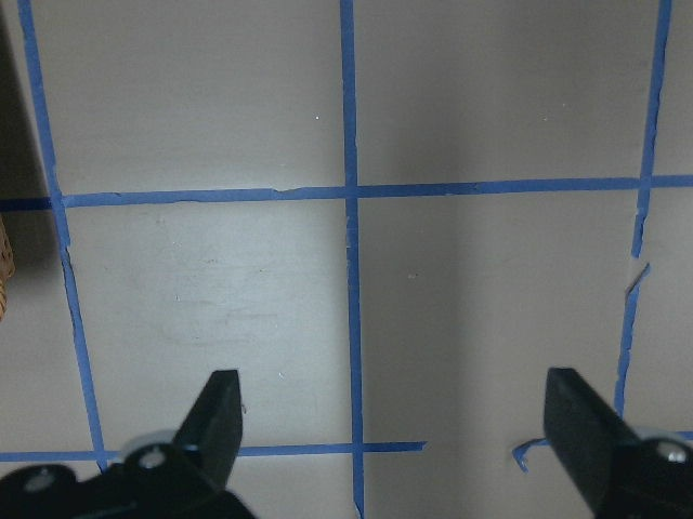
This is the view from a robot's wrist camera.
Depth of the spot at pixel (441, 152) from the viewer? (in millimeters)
approximately 409 mm
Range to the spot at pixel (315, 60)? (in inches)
approximately 15.4 in
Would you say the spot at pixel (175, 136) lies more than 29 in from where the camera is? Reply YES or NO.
NO
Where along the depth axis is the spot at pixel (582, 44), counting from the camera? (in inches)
approximately 15.3 in
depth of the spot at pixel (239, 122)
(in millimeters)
approximately 401 mm
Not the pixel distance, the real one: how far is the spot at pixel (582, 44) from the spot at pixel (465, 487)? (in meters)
approximately 0.403 m
